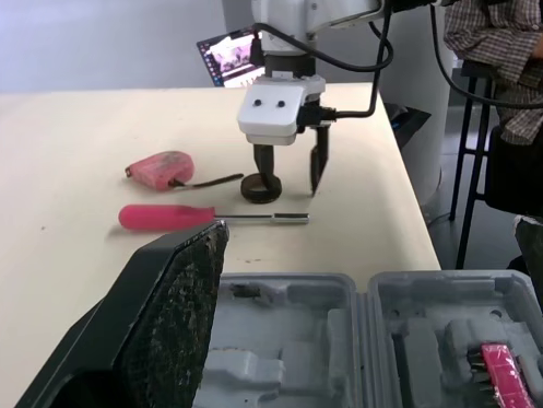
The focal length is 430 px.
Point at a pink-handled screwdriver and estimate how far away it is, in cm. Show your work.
Location: (136, 217)
Edge pixels: (118, 217), (308, 217)
Size in the image = 308 - 118 = 190 px
Physical size ≈ 17.5 cm
Depth = focal length · physical size / size in the image = 430 · 17.5 / 190 = 39.6 cm
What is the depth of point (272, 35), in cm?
35.4
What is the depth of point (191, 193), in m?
0.443
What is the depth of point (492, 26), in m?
0.904
